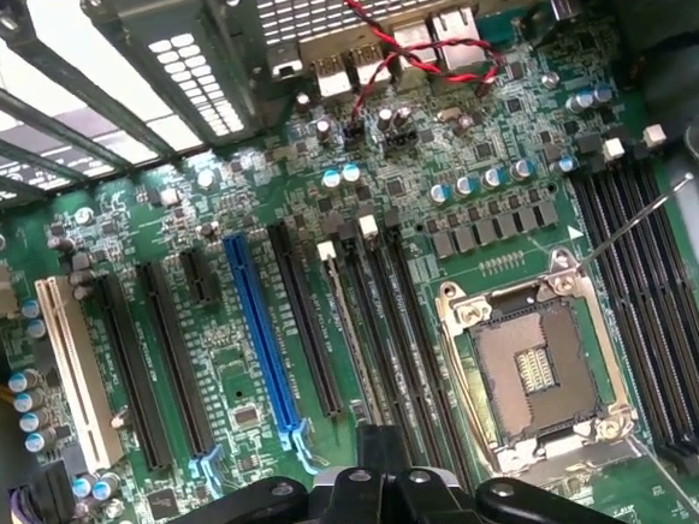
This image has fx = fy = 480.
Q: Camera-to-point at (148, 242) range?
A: It's 218mm away.
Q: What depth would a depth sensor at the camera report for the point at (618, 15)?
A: 229mm, roughly.
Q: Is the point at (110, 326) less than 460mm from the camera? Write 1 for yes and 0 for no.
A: 1
